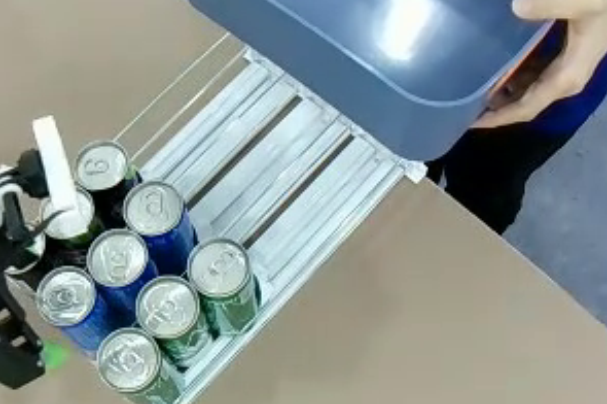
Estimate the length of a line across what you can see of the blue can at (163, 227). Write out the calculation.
Physical span ≈ 4.3 cm
Edge pixels: (144, 241), (186, 212)
Span in the image = sqrt((186 - 144)^2 + (241 - 212)^2) = 51 px
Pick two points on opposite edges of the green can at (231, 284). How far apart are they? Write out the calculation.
Physical span ≈ 4.6 cm
Edge pixels: (200, 296), (254, 276)
Span in the image = sqrt((254 - 200)^2 + (296 - 276)^2) = 58 px
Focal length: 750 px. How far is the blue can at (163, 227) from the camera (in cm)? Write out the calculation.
Distance from the camera = focal length * physical span / span in the image = 750 * 4.3 / 51 = 63.2 cm
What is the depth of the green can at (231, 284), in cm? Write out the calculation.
Distance from the camera = focal length * physical span / span in the image = 750 * 4.6 / 58 = 59.5 cm
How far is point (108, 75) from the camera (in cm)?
85.4
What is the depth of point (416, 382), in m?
0.683
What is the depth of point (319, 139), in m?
0.783
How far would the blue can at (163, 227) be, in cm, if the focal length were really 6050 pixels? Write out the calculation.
Distance from the camera = focal length * physical span / span in the image = 6050 * 4.3 / 51 = 510.1 cm
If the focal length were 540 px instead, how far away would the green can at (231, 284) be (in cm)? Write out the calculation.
Distance from the camera = focal length * physical span / span in the image = 540 * 4.6 / 58 = 42.8 cm
